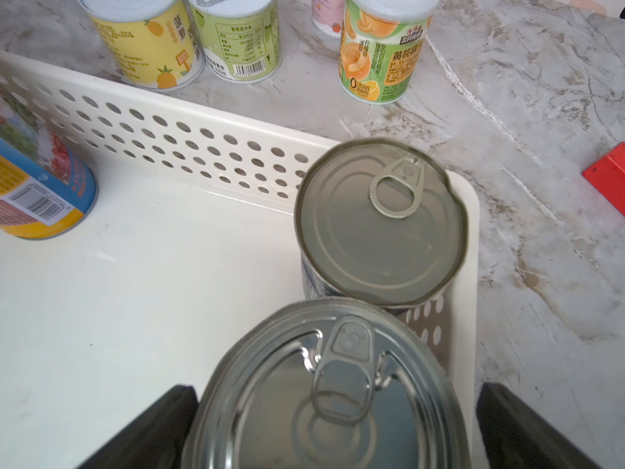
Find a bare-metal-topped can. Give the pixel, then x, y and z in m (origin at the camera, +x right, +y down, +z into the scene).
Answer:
(379,223), at (0.028, -0.004, 0.123)

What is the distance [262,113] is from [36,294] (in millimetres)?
207

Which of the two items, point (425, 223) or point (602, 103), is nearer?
point (425, 223)

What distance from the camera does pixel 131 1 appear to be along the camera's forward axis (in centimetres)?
23.9

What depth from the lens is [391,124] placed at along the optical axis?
279mm

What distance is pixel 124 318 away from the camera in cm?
21.2

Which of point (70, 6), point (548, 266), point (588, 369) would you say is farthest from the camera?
point (70, 6)

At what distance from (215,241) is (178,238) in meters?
0.028

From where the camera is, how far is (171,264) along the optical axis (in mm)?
225

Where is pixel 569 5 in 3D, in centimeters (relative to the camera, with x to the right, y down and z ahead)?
(35.5, -29.5, 37.4)

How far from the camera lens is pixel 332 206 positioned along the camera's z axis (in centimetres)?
12.6

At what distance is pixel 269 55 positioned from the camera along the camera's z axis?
0.282 metres

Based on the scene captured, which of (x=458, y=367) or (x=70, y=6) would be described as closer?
(x=458, y=367)

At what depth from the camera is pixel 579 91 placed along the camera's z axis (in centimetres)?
30.0

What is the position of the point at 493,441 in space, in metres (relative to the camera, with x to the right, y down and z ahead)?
(0.055, 0.058, 0.086)

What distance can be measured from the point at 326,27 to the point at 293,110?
10.8 centimetres

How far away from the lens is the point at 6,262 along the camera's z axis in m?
0.225
